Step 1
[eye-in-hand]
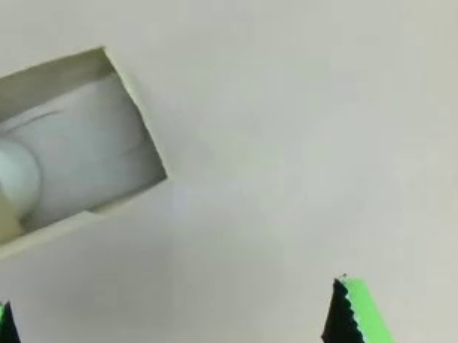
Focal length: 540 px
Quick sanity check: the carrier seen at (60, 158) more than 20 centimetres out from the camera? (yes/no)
Yes
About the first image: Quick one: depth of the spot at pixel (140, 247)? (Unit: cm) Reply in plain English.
By my estimate, the spot at pixel (140, 247) is 36.7 centimetres from the camera.
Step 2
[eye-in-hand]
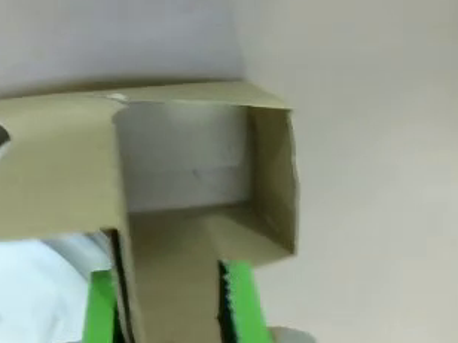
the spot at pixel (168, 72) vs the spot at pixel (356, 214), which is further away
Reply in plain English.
Of the spot at pixel (168, 72) and the spot at pixel (356, 214), the more remote from the camera is the spot at pixel (356, 214).
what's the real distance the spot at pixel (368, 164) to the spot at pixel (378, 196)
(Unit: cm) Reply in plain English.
distance from the spot at pixel (368, 164) to the spot at pixel (378, 196) is roughly 2.8 centimetres
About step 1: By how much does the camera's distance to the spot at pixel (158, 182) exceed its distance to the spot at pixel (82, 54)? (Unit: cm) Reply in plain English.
Measured from the camera, the spot at pixel (158, 182) sits behind the spot at pixel (82, 54) by 8.5 centimetres.
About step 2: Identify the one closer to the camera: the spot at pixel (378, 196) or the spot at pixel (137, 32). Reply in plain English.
Between the spot at pixel (137, 32) and the spot at pixel (378, 196), the nearer to the camera turns out to be the spot at pixel (137, 32).
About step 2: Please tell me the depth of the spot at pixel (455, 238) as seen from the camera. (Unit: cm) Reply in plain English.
From where the picture was taken, the spot at pixel (455, 238) is about 41.8 centimetres away.
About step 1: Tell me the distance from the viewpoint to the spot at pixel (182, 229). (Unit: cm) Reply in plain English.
The spot at pixel (182, 229) has a depth from the camera of 37.0 centimetres.
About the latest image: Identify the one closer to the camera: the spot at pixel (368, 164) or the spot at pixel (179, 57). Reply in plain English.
Out of the spot at pixel (368, 164) and the spot at pixel (179, 57), closest to the camera is the spot at pixel (179, 57).
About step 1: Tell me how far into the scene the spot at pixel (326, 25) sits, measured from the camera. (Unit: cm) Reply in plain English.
The depth of the spot at pixel (326, 25) is 38.1 centimetres.
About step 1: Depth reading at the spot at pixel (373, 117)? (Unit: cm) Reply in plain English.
The depth of the spot at pixel (373, 117) is 38.2 centimetres.
